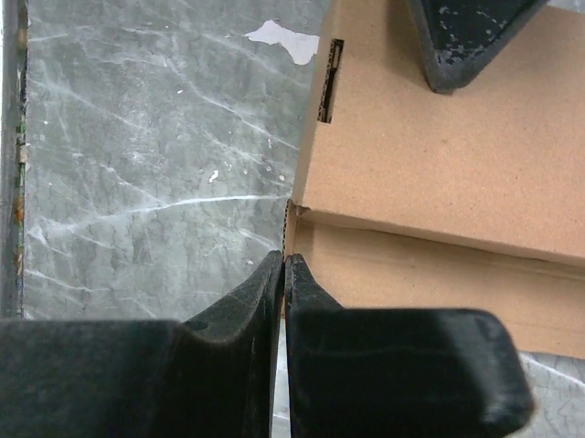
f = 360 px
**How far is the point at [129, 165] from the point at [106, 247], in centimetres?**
4.1

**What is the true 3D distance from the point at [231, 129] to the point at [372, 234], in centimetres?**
8.7

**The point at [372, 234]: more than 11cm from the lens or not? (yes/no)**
Yes.

